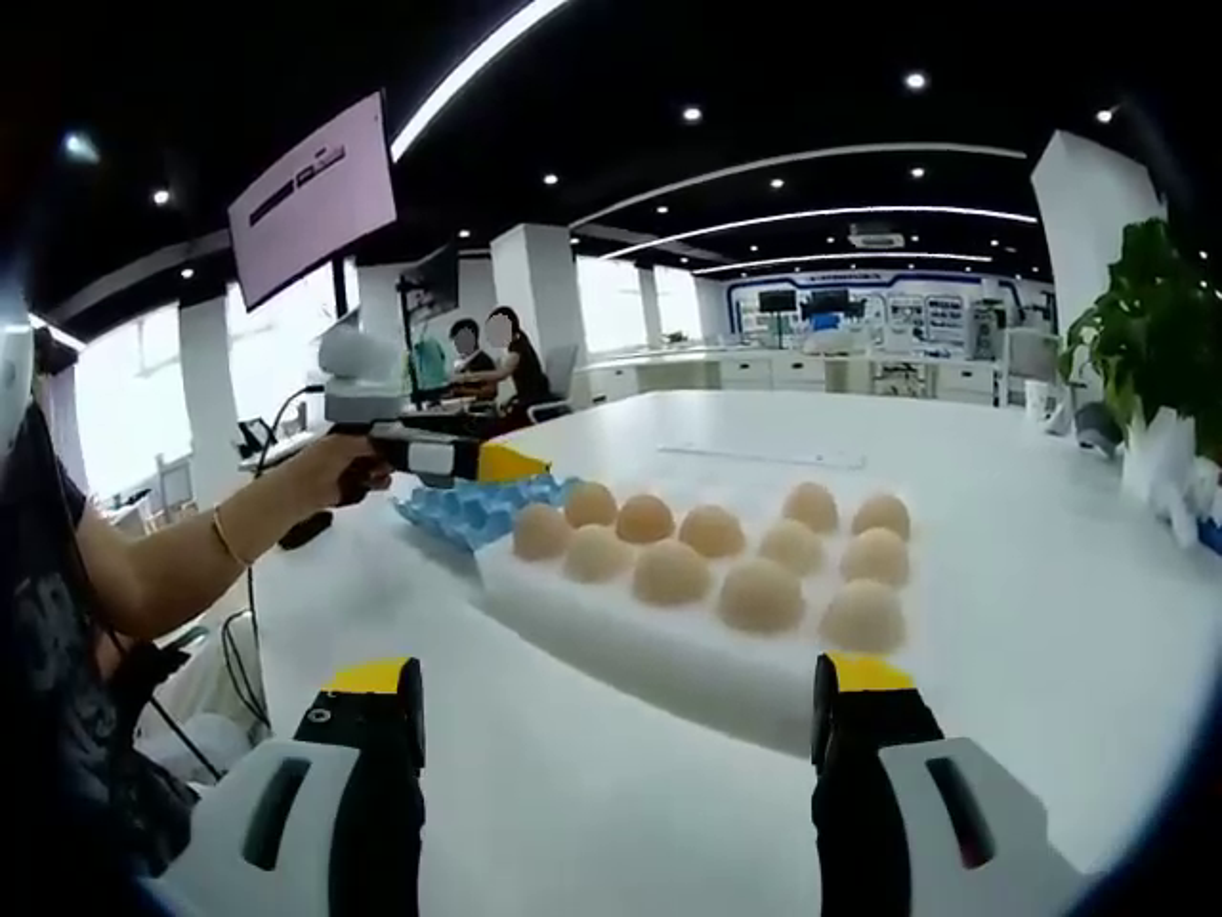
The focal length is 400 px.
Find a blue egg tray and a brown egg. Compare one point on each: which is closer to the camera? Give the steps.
Blue egg tray: pixel (472, 514), depth ≈ 37.4 cm
Brown egg: pixel (646, 520), depth ≈ 27.7 cm
Compare the depths: 27.7 < 37.4
Closer: brown egg
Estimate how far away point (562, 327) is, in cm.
463.6
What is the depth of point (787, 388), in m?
2.60
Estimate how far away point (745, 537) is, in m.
0.26
